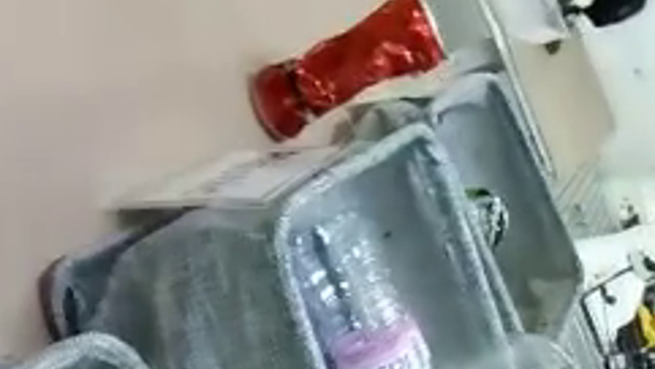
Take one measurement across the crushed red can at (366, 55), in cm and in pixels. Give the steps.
Real size ≈ 12.4 cm
Opposite edges: (257, 110), (429, 24)
Apparent size = sqrt((429 - 257)^2 + (110 - 24)^2) = 192 px
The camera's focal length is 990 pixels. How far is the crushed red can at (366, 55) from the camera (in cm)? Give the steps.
Depth = focal length * real size / apparent size = 990 * 12.4 / 192 = 63.9 cm
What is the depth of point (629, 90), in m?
3.03
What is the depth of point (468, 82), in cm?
79.8
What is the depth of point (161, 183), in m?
0.51
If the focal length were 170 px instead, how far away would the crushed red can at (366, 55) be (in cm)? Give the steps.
Depth = focal length * real size / apparent size = 170 * 12.4 / 192 = 11.0 cm
